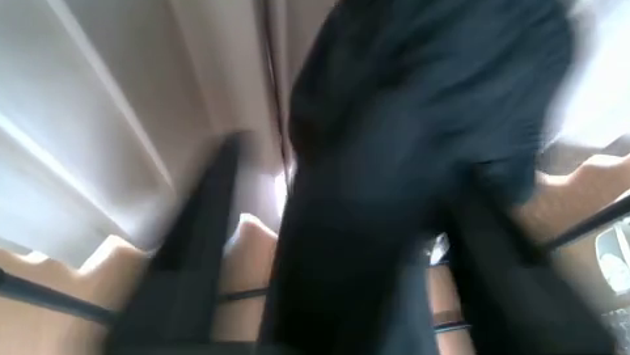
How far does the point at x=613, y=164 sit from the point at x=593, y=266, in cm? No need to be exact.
57 centimetres.
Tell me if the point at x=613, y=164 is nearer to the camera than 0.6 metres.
No.
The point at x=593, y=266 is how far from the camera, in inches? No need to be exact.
37 inches.
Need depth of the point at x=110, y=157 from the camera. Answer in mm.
801 millimetres.
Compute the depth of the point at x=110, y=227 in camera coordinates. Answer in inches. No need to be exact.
42 inches.
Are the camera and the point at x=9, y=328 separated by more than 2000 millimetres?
No.
